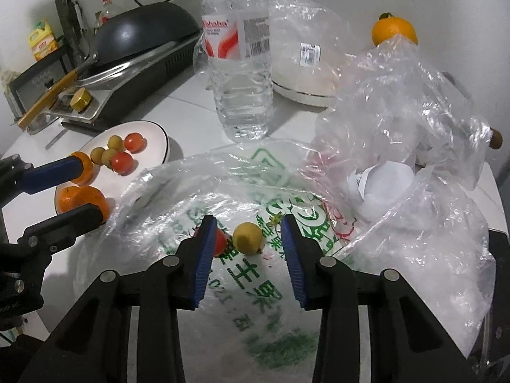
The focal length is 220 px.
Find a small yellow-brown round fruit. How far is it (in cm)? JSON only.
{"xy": [246, 238], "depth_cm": 16.1}
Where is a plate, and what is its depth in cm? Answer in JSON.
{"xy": [107, 181], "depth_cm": 23.7}
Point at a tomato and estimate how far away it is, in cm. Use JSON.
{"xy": [123, 162], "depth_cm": 22.9}
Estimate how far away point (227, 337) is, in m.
0.12
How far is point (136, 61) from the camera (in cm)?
33.4
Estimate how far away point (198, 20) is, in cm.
52.1
